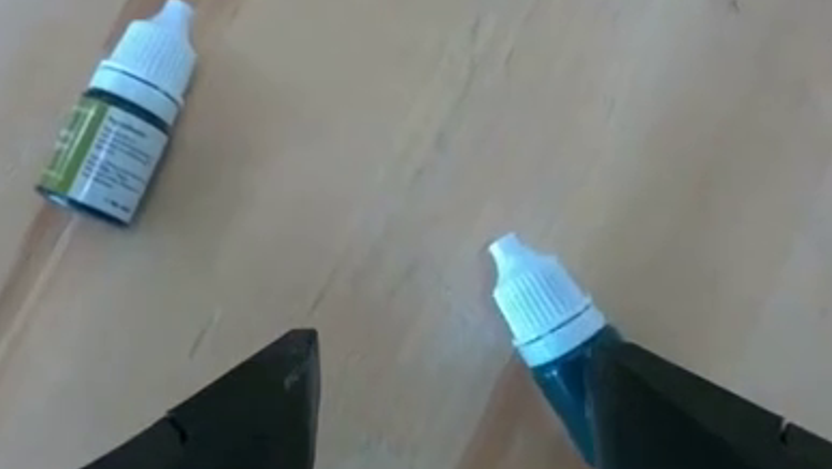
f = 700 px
Measured along the approach axis, the fingertips are short of the green-labelled bottle at pixel <115, 136> by 1.4 inches.
Measured along the approach axis, the fingertips are short of the white cap at pixel <544, 313> by 1.0 inches.
To bring the tool in line with the white cap at pixel <544, 313>, nudge it right.
